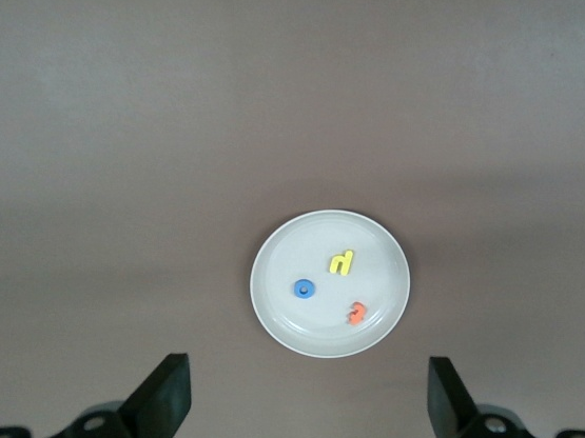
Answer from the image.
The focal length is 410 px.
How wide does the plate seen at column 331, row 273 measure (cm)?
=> I'd say 19.8 cm.
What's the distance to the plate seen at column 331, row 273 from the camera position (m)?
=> The camera is 0.523 m from the plate seen at column 331, row 273.
